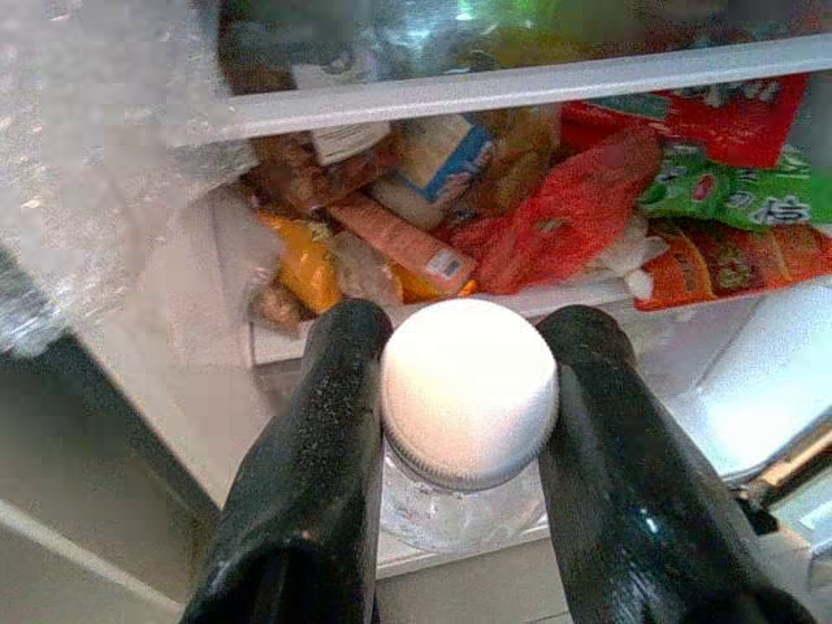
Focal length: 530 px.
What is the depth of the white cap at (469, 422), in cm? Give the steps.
Physical size ≈ 3.0 cm
Edge pixels: (469, 299), (469, 490)
Size in pixels = 490 - 299 = 191 px
Depth = focal length × physical size / size in pixels = 530 × 3.0 / 191 = 8.3 cm
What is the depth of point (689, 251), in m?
0.51
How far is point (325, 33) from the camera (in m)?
0.43
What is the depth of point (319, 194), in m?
0.45
